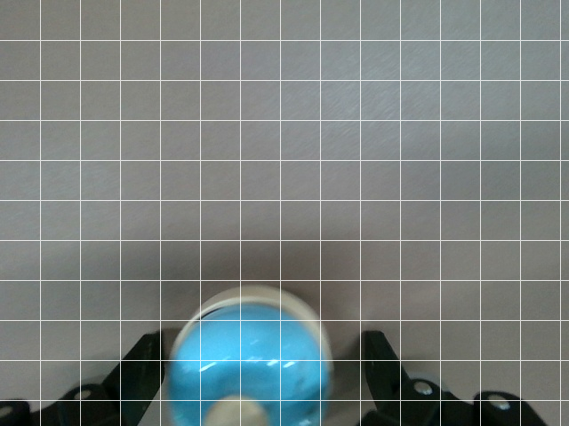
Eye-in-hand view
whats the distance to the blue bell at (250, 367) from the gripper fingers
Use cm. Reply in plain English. Around 5.7 cm to the blue bell at (250, 367).
